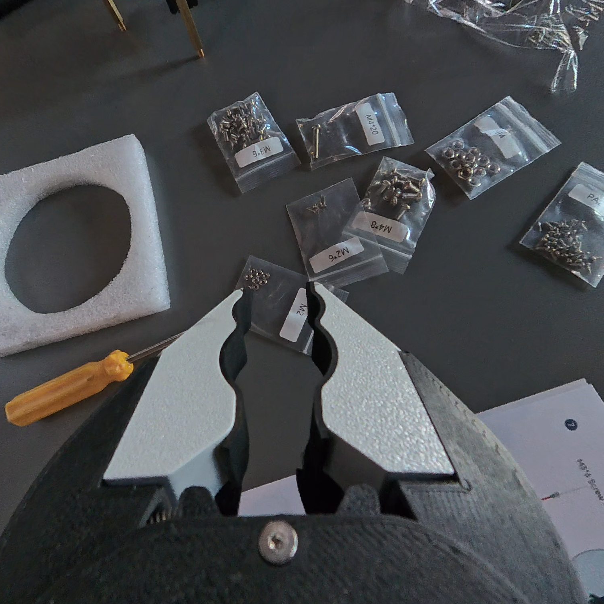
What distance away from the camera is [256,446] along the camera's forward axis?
0.536ft

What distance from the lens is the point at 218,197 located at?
202 millimetres

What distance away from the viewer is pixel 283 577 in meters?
0.044

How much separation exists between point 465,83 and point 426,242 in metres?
0.107

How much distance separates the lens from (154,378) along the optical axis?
8.3 centimetres

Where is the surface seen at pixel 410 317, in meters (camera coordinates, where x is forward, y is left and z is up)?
(0.176, -0.057, -0.009)

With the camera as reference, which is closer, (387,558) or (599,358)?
(387,558)

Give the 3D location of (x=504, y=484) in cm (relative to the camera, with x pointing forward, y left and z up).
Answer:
(6.2, -3.8, -3.5)

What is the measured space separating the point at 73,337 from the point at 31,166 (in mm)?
116

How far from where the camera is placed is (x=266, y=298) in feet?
0.599

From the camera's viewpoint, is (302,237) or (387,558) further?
(302,237)

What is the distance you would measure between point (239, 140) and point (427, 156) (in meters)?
0.115

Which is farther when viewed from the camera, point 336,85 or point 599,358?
point 336,85

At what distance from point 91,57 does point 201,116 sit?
0.107 meters

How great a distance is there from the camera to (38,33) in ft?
0.815

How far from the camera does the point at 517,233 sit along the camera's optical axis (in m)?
0.184

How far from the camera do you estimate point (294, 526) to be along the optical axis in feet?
0.165
